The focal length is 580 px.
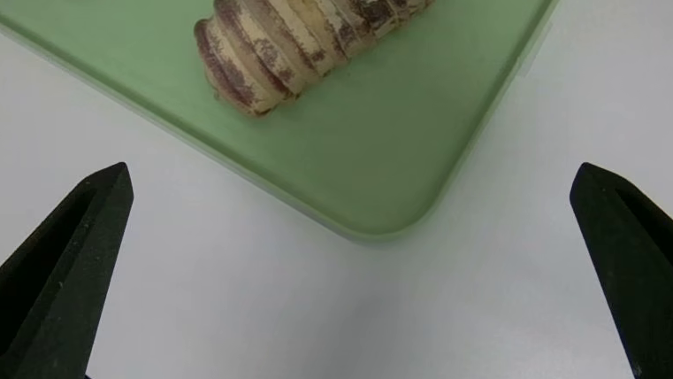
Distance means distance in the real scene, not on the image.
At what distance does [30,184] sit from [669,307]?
33.4 cm

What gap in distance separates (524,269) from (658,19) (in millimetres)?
135

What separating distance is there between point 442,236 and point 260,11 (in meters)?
0.139

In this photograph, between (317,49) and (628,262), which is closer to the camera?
(628,262)

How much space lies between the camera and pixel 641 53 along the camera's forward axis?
11.19 inches

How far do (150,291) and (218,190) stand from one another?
0.067 m

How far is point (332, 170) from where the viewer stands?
298 millimetres

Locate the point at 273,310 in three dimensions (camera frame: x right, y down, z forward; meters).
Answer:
(-0.033, 0.063, 0.296)

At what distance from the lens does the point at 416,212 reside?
289mm

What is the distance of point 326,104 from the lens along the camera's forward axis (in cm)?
30.3

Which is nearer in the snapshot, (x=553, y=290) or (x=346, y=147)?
(x=553, y=290)

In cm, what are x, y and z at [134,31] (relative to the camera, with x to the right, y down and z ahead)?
(-11.7, -9.1, 32.7)

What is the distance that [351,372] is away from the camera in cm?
28.6

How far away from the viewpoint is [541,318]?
27.5cm

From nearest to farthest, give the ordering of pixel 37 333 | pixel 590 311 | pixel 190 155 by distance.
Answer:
pixel 37 333 < pixel 590 311 < pixel 190 155

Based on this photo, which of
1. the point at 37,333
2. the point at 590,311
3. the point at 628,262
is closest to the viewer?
the point at 37,333

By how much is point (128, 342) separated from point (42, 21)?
0.199m

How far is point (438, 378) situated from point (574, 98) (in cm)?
15.1

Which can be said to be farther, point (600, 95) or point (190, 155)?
point (190, 155)

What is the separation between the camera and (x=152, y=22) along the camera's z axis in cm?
32.6

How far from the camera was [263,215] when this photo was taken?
0.995 ft

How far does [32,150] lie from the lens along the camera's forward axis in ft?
1.085

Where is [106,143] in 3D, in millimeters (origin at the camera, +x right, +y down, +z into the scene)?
(-133, -26, 323)
